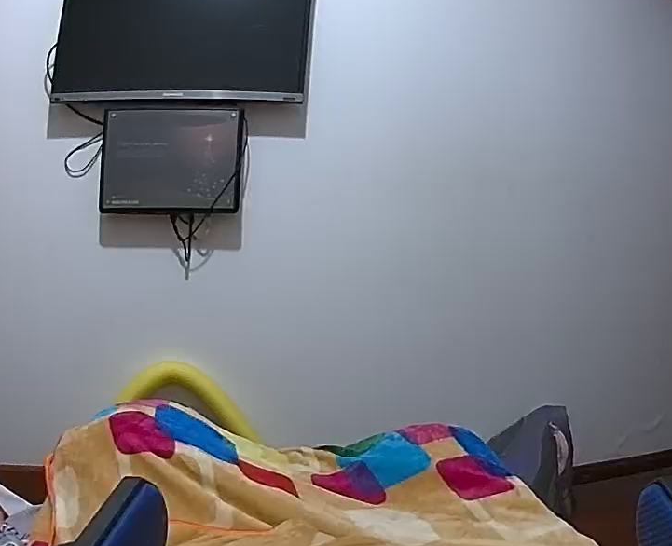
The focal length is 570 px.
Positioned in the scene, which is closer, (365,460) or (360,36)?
(365,460)

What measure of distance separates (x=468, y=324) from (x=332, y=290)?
0.451 metres

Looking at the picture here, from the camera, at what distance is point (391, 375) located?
1740 mm

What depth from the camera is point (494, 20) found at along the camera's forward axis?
169.2 cm

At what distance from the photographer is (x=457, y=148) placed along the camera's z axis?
1.710 meters

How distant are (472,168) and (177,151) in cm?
87.8

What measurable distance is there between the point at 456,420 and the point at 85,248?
1.271 m

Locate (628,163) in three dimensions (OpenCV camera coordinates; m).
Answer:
(1.028, -0.410, 1.831)

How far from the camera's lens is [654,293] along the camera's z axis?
1907mm

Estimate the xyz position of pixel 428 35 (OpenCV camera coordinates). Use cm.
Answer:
(26.9, -74.0, 165.9)

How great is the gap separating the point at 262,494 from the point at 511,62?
1.532 metres

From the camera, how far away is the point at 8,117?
1.455m

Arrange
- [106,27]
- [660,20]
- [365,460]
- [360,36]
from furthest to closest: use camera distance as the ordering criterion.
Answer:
[660,20]
[360,36]
[106,27]
[365,460]

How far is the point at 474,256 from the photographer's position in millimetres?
1755

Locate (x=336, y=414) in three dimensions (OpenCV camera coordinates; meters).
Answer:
(-0.001, 0.430, 1.720)

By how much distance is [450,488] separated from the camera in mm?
894

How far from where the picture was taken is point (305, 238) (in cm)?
165.2

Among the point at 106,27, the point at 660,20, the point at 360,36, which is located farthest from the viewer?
the point at 660,20

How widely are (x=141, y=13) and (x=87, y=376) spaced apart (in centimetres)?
104.6

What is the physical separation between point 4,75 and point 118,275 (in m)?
0.718

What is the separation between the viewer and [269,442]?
5.538 feet

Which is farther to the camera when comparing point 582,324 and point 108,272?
point 582,324

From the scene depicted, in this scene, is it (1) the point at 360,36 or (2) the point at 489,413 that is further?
(2) the point at 489,413
